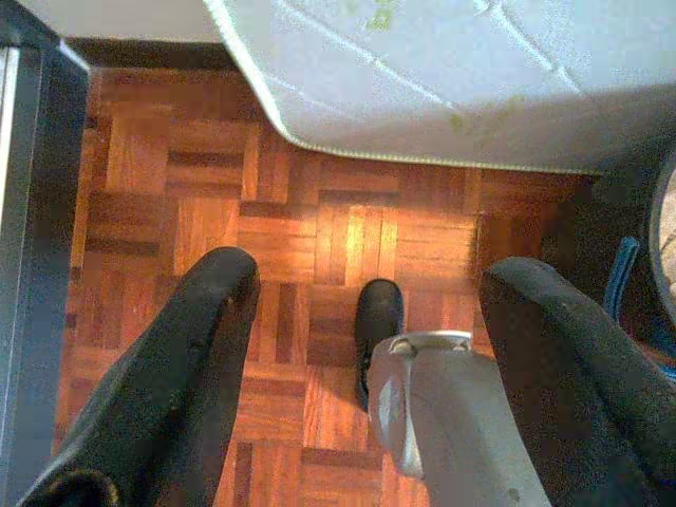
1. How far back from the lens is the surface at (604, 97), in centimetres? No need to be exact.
40
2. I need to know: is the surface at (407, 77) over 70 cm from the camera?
No
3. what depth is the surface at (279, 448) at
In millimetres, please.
647
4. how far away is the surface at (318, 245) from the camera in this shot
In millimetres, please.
657
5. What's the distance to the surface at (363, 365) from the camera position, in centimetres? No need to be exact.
62
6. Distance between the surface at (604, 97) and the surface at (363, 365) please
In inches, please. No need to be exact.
17
